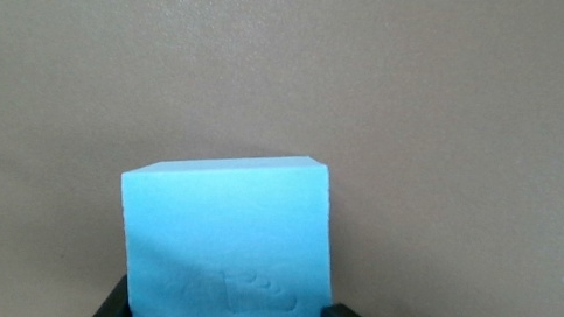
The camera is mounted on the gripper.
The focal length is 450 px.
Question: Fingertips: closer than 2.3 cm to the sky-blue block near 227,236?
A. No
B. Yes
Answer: A

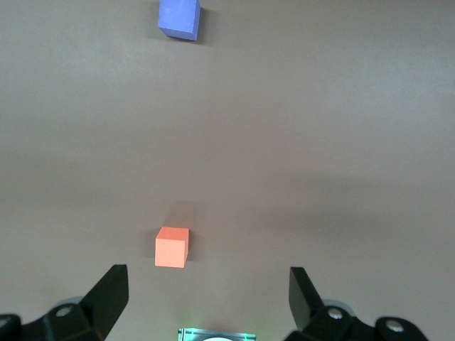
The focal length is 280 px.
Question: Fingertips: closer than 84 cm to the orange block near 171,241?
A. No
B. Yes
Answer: B

